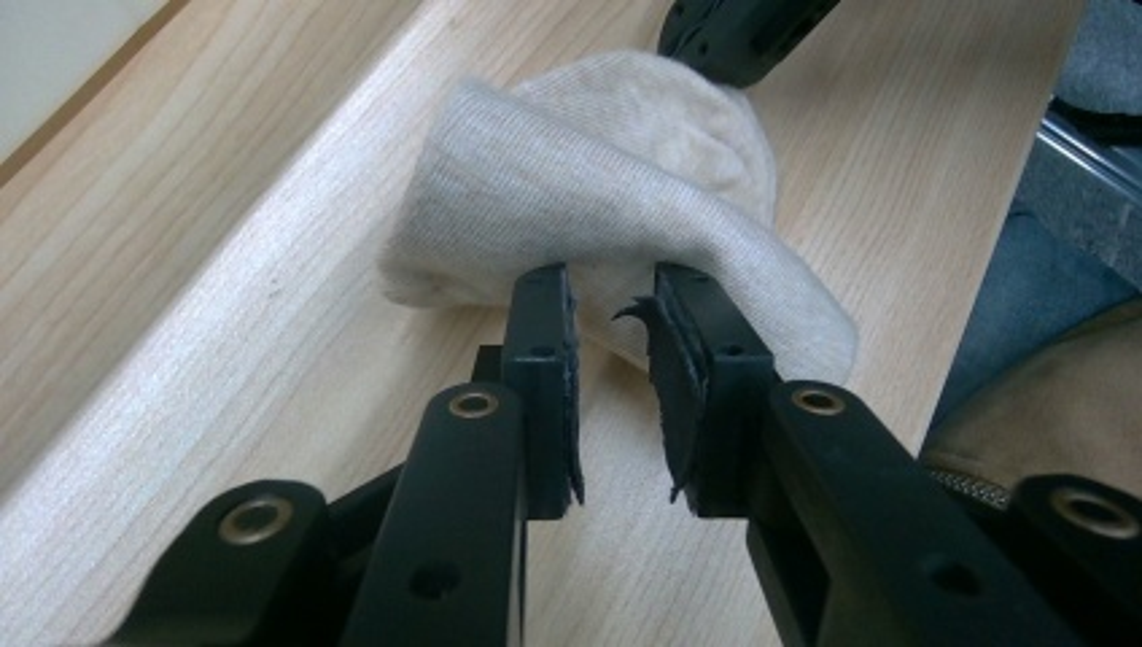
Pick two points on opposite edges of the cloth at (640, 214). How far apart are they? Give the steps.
True size ~ 5.5 cm
Edge pixels: (606, 345), (679, 66)
Apparent size = sqrt((679 - 606)**2 + (345 - 66)**2) = 288 px
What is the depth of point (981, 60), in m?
0.181
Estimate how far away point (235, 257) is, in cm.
12.9
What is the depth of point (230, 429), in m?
0.121
